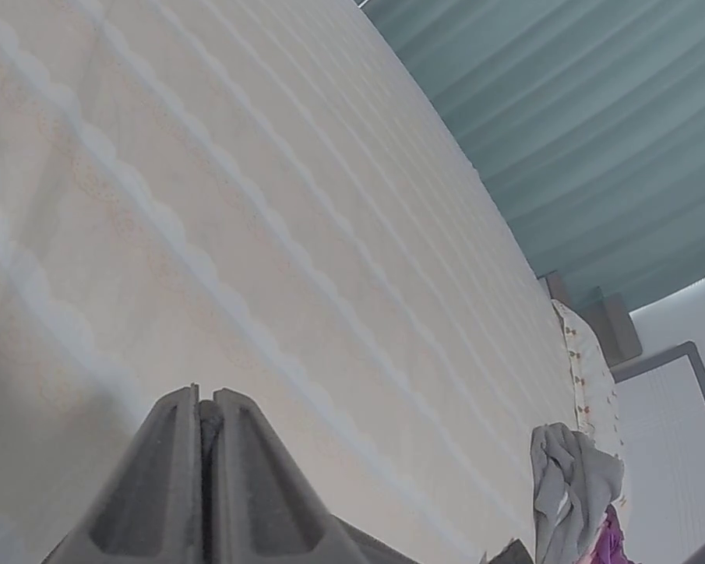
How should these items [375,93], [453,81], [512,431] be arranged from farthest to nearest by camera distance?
[453,81], [375,93], [512,431]

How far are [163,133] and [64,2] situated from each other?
114mm

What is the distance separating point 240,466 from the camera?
0.237 feet

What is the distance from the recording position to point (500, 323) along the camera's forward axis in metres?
0.717

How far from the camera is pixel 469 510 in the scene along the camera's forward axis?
0.396m

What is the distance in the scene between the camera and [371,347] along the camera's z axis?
331mm

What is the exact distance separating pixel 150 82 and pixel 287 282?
16.1 centimetres

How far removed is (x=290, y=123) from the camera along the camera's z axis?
0.346 meters

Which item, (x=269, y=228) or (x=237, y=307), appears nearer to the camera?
(x=237, y=307)

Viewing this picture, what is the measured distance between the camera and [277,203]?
28.8cm

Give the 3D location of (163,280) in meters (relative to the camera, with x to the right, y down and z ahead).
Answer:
(-0.090, 0.002, 0.184)

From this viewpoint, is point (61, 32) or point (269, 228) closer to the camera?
point (61, 32)

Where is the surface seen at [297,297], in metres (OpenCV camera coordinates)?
(-0.036, 0.010, 0.272)

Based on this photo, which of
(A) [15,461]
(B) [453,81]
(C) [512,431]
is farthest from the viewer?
(B) [453,81]

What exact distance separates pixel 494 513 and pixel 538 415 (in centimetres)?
34.9

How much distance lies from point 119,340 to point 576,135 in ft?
5.398

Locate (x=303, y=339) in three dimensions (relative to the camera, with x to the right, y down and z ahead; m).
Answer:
(-0.030, 0.037, 0.263)

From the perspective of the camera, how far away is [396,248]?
44.1cm

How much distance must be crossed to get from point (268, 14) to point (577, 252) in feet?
5.513

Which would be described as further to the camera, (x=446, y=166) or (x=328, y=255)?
(x=446, y=166)

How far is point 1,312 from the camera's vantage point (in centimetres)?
11.3

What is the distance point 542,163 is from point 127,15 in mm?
1568

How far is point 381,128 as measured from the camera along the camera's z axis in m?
0.578
